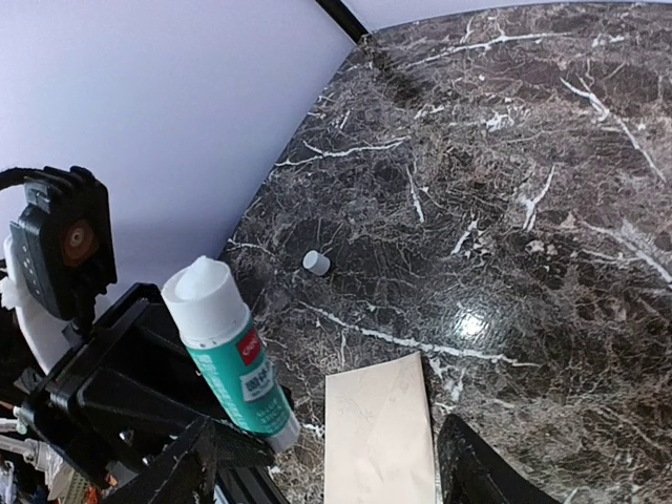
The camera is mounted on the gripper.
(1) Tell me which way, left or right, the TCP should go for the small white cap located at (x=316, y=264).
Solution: Left.
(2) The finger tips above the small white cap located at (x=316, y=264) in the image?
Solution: No.
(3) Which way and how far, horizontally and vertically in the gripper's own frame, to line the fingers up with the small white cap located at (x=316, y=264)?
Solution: 0.5 in left and 4.0 in down.
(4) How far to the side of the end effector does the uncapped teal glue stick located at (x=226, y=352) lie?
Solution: 1.2 in left.
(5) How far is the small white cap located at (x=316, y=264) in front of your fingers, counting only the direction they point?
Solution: 12.0 in.
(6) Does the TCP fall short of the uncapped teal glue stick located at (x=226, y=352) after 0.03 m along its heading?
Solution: No.
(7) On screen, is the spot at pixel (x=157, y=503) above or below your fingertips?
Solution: Below.
